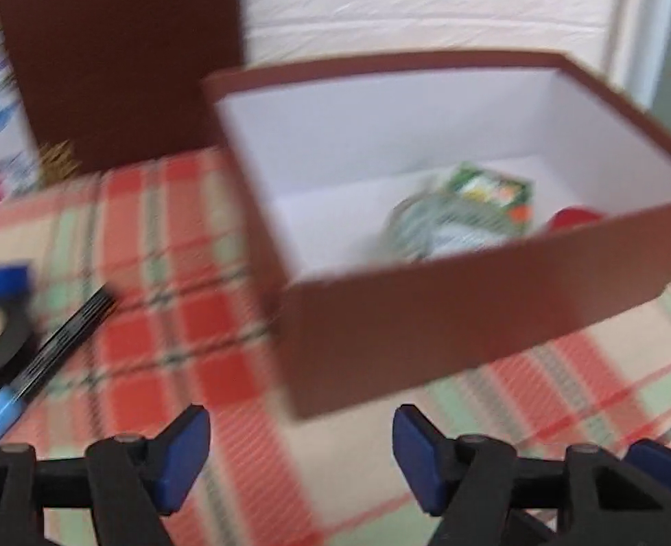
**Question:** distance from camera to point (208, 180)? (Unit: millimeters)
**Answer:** about 389 millimeters

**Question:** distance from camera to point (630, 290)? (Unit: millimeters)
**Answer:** about 284 millimeters

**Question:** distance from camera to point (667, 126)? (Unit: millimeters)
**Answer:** about 670 millimeters

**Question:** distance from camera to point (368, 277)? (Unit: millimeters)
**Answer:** about 176 millimeters

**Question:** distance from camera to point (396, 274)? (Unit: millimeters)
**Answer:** about 180 millimeters

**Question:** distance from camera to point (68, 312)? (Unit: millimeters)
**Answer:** about 294 millimeters

